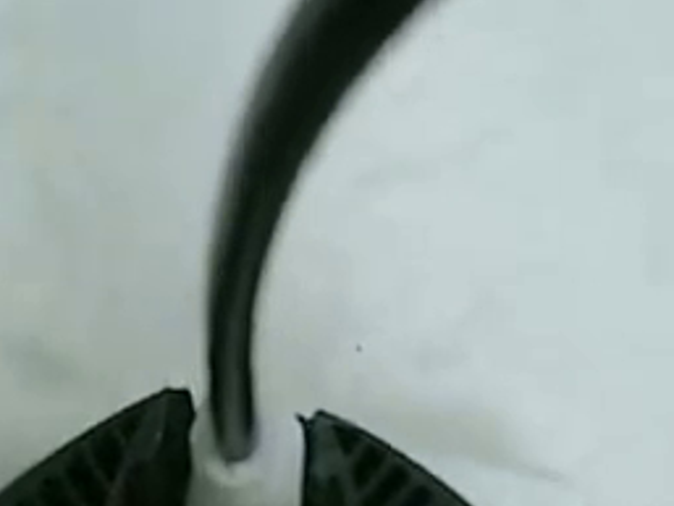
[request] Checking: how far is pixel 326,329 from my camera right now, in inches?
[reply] Approximately 6.4 inches.
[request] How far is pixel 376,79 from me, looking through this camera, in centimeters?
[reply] Approximately 17.9 centimeters.
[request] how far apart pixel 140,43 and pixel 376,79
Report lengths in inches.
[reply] Approximately 1.4 inches.
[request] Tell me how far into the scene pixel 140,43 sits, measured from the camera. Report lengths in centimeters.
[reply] Approximately 17.9 centimeters.
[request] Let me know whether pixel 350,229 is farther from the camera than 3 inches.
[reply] Yes.
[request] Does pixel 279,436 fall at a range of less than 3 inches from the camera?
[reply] No.
